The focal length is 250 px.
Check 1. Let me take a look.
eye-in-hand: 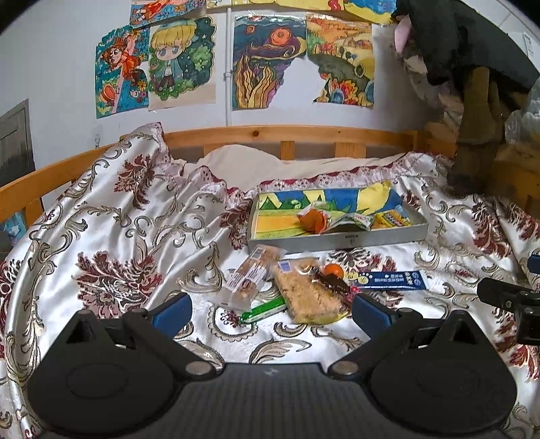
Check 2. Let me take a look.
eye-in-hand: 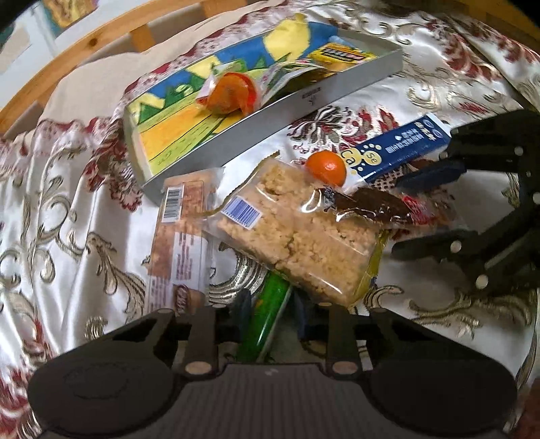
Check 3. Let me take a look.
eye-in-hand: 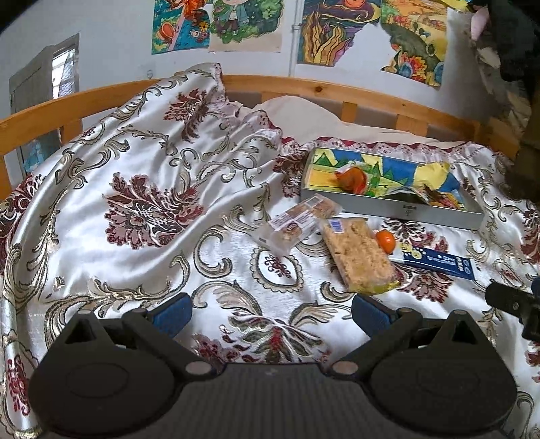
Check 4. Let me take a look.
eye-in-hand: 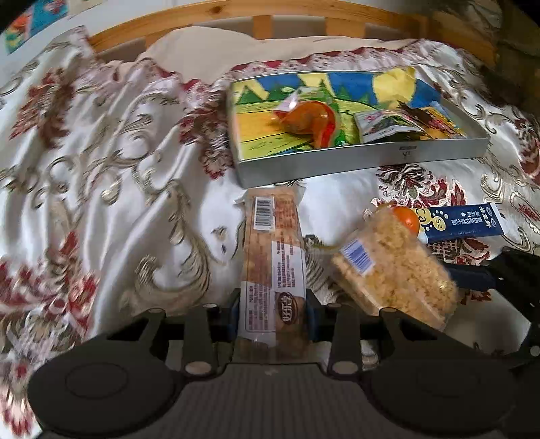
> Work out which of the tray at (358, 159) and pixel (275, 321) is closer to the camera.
pixel (275, 321)
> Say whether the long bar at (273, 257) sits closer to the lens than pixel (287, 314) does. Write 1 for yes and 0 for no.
0
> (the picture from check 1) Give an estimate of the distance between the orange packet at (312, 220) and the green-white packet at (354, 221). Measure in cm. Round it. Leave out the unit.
9
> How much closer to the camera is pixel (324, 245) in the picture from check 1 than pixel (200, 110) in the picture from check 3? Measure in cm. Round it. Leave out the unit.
10
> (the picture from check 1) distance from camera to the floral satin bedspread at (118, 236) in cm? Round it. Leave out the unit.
38
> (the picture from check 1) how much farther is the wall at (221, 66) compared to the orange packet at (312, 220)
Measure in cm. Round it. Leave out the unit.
23
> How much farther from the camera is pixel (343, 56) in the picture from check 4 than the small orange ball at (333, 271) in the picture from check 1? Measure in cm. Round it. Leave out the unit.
7
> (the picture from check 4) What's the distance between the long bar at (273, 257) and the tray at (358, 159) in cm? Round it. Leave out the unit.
15
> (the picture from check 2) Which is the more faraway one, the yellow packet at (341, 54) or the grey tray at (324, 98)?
yellow packet
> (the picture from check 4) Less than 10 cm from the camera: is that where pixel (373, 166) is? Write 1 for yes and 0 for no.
0
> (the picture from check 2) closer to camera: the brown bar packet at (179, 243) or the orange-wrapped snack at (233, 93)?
brown bar packet
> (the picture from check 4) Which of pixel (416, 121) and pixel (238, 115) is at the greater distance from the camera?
pixel (238, 115)
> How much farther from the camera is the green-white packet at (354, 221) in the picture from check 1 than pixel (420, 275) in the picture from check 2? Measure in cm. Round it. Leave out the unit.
28
